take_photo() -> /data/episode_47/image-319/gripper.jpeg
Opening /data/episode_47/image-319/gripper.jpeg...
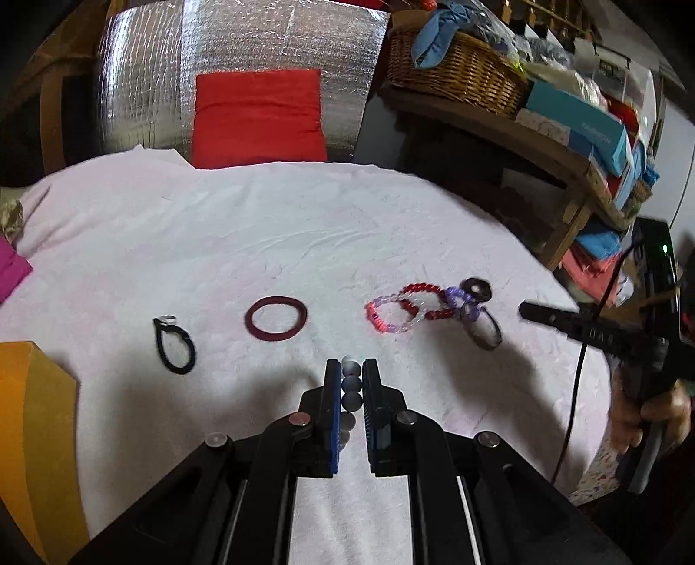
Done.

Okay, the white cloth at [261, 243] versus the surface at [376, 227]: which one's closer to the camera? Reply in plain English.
The white cloth at [261, 243] is closer.

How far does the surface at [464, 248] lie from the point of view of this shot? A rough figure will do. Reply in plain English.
It's about 406 millimeters away.

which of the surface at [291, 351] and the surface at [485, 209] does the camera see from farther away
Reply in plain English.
I think the surface at [485, 209].

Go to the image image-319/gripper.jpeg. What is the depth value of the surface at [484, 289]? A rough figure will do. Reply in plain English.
Looks like 329 millimeters.

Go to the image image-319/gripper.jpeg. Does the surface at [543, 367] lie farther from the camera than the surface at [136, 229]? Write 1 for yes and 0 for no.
0

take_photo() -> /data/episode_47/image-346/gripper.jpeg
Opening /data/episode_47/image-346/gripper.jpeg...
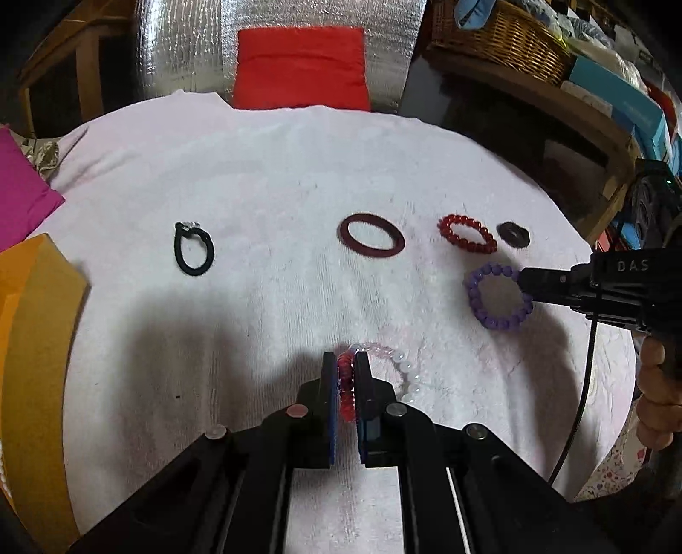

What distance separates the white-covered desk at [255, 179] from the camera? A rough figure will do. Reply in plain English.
The camera is 254 millimeters from the white-covered desk at [255, 179].

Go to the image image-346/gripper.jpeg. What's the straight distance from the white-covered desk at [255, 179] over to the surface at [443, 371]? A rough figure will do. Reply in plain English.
253 millimeters

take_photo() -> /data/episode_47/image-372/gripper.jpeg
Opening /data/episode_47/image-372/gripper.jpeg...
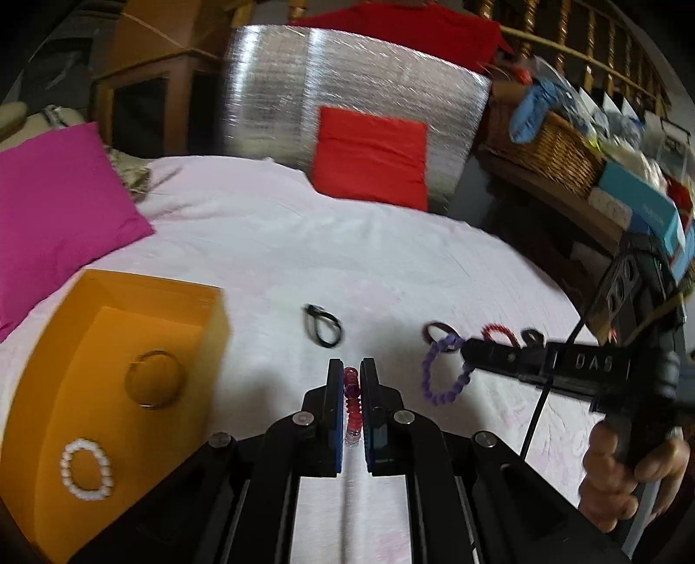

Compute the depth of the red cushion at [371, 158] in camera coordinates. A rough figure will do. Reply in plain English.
The depth is 791 millimeters.

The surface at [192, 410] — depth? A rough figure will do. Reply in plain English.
It's roughly 160 millimeters from the lens.

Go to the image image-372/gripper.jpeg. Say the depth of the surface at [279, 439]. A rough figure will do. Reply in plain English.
Roughly 67 millimeters from the viewpoint.

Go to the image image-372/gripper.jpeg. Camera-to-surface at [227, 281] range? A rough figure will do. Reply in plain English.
About 332 millimeters from the camera.

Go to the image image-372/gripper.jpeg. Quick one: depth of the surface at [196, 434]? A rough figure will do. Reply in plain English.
The surface at [196, 434] sits about 165 millimeters away.

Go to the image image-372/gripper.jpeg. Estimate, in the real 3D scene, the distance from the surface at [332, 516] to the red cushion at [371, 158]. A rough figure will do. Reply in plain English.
It's about 897 millimeters.

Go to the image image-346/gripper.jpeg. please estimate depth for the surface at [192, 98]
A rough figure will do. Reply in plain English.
About 381 millimeters from the camera.

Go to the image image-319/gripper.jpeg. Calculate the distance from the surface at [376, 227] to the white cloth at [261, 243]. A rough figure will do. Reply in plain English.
About 170 millimeters, straight-line.

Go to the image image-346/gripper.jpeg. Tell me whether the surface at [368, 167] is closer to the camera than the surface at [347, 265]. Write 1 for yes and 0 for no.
0

